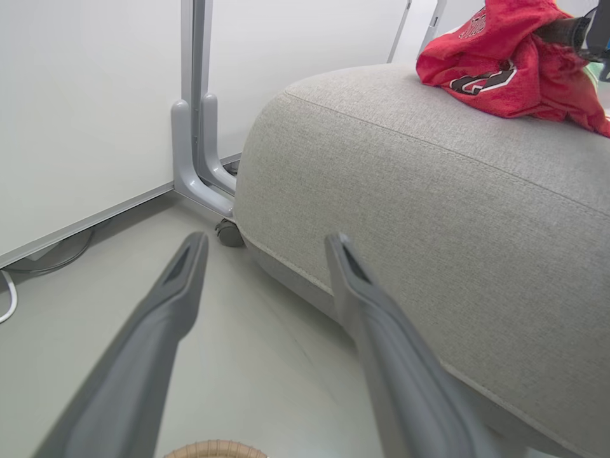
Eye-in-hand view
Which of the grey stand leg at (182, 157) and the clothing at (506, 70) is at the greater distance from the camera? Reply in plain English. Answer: Between the grey stand leg at (182, 157) and the clothing at (506, 70), the one lying at greater depth is the grey stand leg.
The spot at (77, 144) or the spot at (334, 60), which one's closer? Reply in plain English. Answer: Weighing the spot at (334, 60) against the spot at (77, 144) for camera distance, the nearer is the spot at (77, 144).
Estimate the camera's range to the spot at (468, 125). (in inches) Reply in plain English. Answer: The z-distance from the camera to the spot at (468, 125) is 12.5 in.
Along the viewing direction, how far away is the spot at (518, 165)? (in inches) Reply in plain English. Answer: The spot at (518, 165) appears at a camera distance of 11.2 in.
